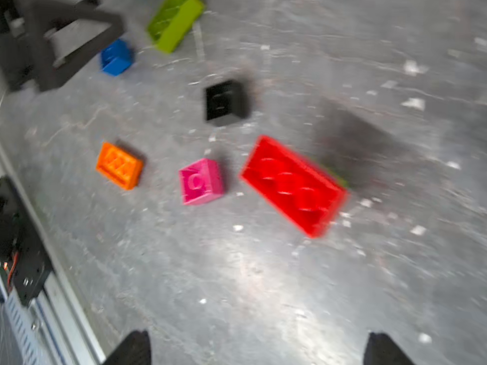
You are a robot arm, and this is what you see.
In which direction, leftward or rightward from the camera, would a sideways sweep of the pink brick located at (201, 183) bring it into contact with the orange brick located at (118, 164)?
leftward
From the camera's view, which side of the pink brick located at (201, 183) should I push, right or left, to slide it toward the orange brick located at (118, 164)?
right
